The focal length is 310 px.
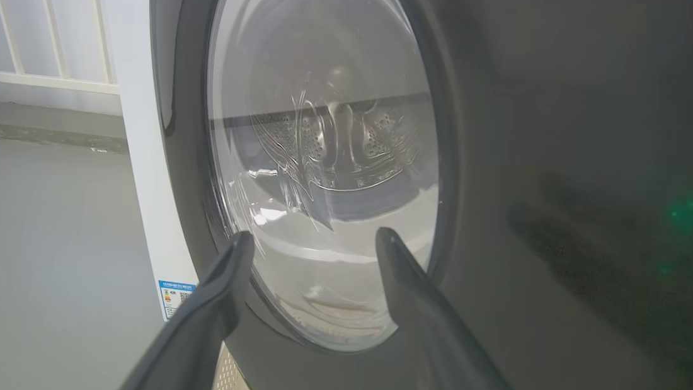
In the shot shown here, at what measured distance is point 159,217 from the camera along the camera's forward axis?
0.46m

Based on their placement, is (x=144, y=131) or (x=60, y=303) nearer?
(x=144, y=131)

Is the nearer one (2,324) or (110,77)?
(2,324)

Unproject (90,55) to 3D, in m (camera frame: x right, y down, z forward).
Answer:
(-0.949, -0.517, 1.050)

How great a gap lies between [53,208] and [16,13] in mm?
770

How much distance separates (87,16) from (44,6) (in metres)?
0.15

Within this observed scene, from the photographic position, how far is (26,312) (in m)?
0.55

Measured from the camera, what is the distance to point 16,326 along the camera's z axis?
0.53 meters

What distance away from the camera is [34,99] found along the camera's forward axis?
3.767 feet

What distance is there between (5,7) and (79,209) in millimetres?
827

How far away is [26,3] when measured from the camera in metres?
0.92

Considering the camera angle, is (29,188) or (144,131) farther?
(29,188)

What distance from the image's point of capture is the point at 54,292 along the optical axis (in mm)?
603

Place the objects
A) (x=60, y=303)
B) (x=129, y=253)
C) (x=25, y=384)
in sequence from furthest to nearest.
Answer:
(x=129, y=253)
(x=60, y=303)
(x=25, y=384)

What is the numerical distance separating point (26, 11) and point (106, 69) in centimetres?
31.5

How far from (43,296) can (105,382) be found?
266 millimetres

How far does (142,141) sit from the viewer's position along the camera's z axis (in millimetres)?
397

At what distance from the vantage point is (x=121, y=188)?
36.58 inches

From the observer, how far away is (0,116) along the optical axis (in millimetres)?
1068

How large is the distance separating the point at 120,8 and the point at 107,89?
1.07m

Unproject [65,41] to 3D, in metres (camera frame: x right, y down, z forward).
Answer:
(-1.019, -0.559, 1.010)

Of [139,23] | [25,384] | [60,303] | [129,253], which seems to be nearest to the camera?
[139,23]

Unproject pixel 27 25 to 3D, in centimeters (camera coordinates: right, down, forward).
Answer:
(-113.5, -60.4, 95.9)
